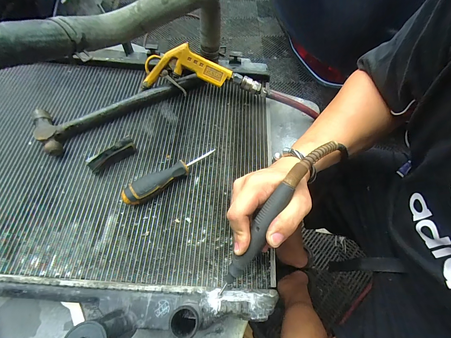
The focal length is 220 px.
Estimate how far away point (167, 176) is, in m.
0.315
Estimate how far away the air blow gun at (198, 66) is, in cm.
38.8
